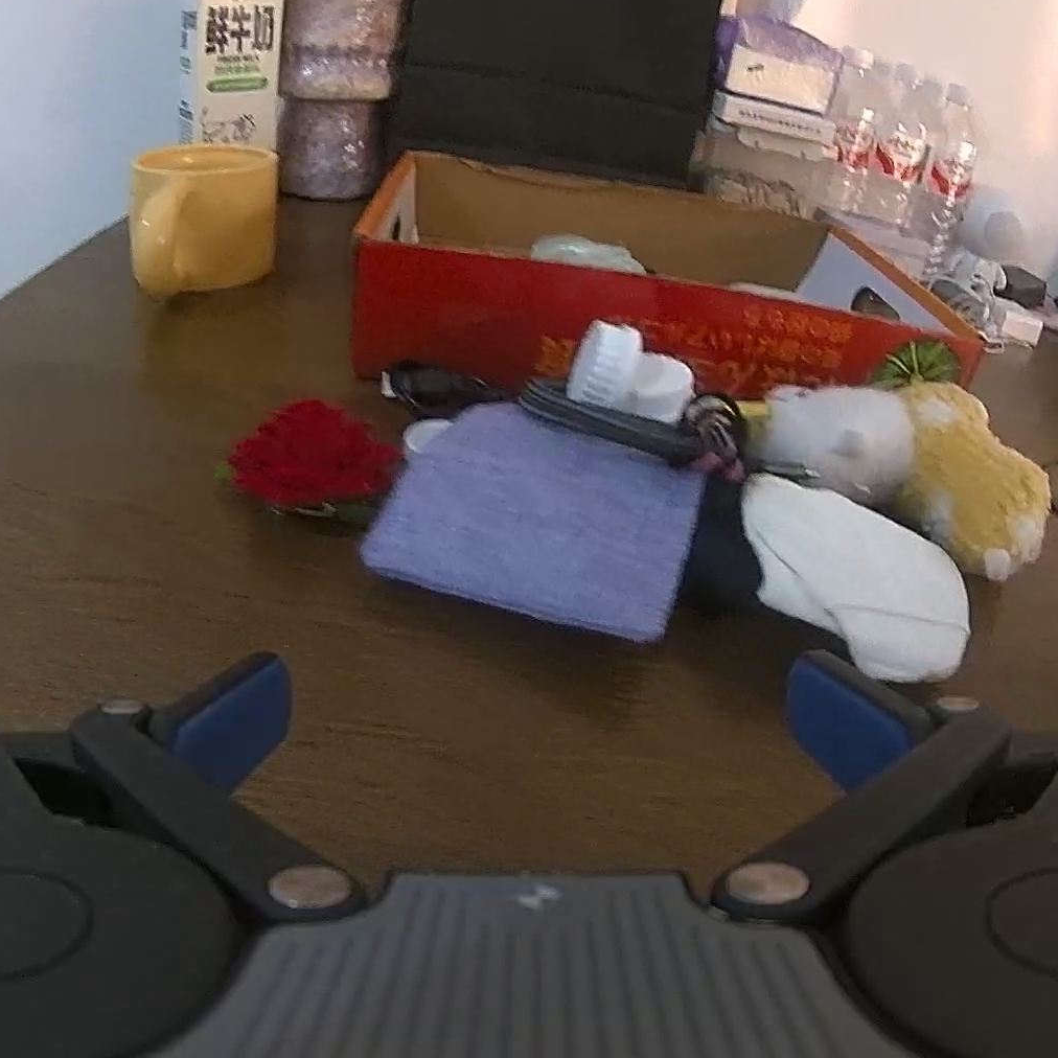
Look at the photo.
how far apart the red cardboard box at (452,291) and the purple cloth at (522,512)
They're about 13.6 centimeters apart.

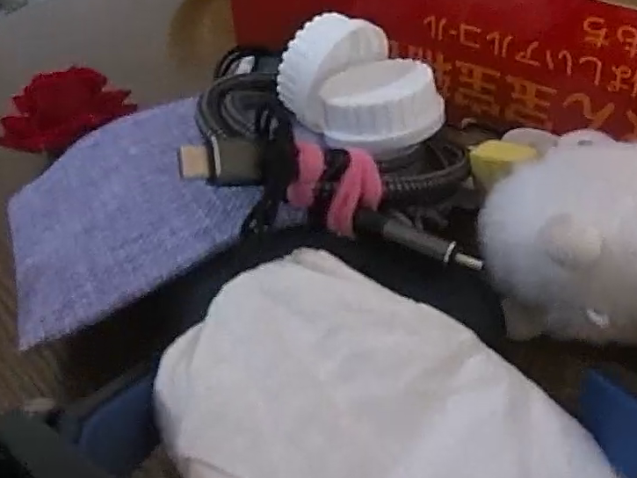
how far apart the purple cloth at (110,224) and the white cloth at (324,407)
They're about 10.6 centimeters apart.

